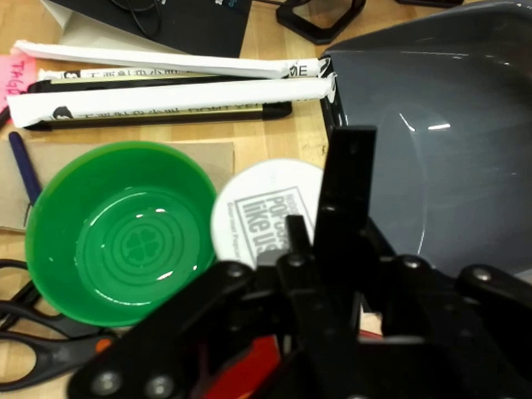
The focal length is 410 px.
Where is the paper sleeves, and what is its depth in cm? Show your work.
Location: (169, 101)
Edges: (10, 112), (334, 81)
Size in pixels = √((334 - 10)² + (112 - 81)²) = 325 px
Physical size ≈ 25.8 cm
Depth = focal length × physical size / size in pixels = 410 × 25.8 / 325 = 32.5 cm
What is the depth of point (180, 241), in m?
0.292
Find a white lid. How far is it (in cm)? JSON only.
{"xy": [263, 201], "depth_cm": 22.1}
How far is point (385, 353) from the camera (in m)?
0.089
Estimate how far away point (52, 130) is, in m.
0.343
